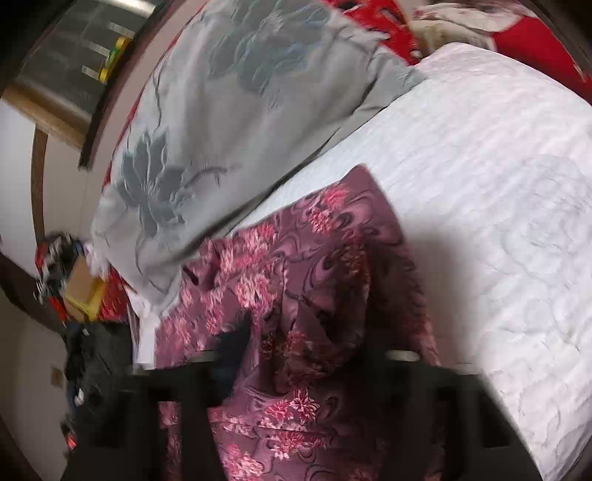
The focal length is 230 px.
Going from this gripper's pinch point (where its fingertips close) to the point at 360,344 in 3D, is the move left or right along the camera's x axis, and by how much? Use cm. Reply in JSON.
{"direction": "right", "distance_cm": 2.5}

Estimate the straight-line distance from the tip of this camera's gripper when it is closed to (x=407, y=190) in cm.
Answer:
11.1

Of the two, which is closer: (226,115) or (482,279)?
(482,279)

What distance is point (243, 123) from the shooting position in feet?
0.712

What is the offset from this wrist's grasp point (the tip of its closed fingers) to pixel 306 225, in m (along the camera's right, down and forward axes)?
(0.005, -0.057, 0.048)

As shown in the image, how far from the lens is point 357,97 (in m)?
0.200

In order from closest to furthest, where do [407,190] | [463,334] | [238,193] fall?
[463,334] → [407,190] → [238,193]

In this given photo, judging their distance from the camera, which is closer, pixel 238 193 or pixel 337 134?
pixel 337 134

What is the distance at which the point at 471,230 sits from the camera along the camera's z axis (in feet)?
0.333

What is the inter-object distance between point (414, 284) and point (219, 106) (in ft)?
0.828

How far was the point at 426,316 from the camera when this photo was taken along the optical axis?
9.3 cm

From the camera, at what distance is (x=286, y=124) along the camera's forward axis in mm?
218

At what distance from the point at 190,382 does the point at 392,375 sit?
0.072 metres

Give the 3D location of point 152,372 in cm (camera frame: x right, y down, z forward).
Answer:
(-5.7, 4.7, 6.6)

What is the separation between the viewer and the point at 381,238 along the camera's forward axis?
127 mm

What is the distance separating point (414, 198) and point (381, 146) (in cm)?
7.2

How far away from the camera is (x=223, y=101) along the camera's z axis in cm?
20.1

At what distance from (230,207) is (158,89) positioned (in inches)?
8.01

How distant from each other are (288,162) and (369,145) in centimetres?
9.7

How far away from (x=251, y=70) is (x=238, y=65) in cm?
1.7

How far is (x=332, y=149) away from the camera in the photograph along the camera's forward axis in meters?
0.235

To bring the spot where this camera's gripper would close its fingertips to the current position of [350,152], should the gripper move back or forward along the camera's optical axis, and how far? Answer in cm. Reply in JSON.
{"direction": "forward", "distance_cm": 7.9}

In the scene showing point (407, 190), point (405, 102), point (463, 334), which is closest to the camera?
point (463, 334)

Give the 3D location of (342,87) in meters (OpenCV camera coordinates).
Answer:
(0.046, -0.174, 0.191)

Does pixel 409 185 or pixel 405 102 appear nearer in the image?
pixel 409 185

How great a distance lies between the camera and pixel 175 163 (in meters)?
0.245

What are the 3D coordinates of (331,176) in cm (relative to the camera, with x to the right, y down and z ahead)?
(3.1, -7.4, 21.2)
